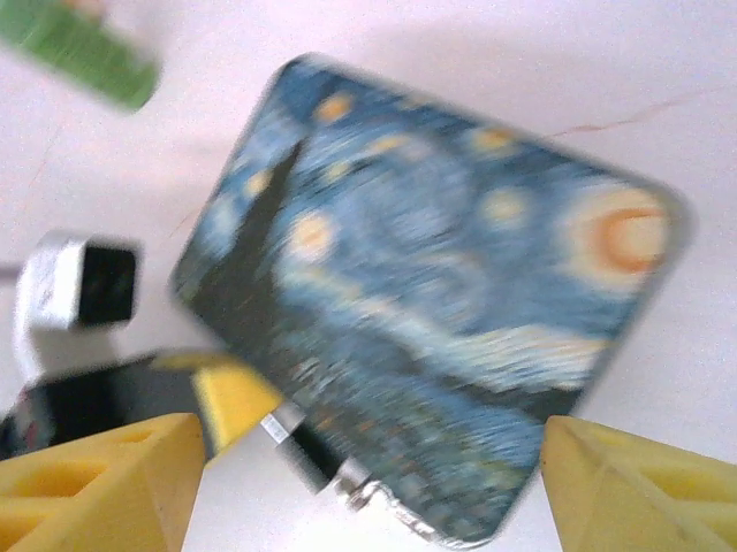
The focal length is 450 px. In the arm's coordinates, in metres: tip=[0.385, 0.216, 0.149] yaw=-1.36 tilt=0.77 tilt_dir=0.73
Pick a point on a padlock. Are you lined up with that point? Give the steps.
Padlock: pixel (305, 451)
Spot straight below the gripper: (449, 410)
Error right in the image ≈ -0.078 m
Error up in the image ≈ -0.025 m
Image right, in the arm's axes = (cos(yaw), sin(yaw)) = (cos(-1.36), sin(-1.36)) = (0.209, -0.978)
Image up, in the arm's axes = (-sin(yaw), cos(yaw)) = (0.978, 0.209)
Move = error right × image right + error up × image up = -0.078 × (0.209, -0.978) + (-0.025) × (0.978, 0.209) = (-0.041, 0.071) m
Target = tip + move = (0.385, 0.216) + (-0.041, 0.071) = (0.344, 0.287) m
Length of the move = √((-0.041)² + 0.071²) = 0.082 m
Lined up (within 0.02 m)? 0.082 ≥ 0.02, so no
